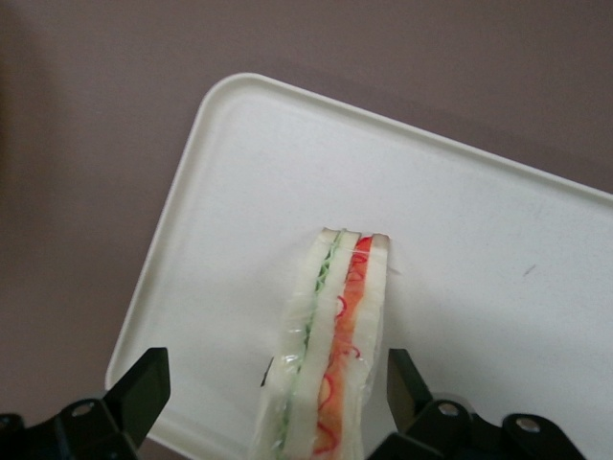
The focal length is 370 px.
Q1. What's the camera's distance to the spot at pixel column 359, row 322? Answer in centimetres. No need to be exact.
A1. About 20cm.

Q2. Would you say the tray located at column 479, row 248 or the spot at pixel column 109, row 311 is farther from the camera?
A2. The spot at pixel column 109, row 311.

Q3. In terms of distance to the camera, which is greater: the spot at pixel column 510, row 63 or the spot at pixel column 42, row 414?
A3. The spot at pixel column 42, row 414.

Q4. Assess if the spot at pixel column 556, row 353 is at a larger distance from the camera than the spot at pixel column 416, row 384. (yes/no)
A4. Yes.

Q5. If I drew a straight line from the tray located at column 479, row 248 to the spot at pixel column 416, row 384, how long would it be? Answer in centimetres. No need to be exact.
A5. About 15cm.

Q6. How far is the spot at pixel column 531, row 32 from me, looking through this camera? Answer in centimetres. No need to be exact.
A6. About 23cm.

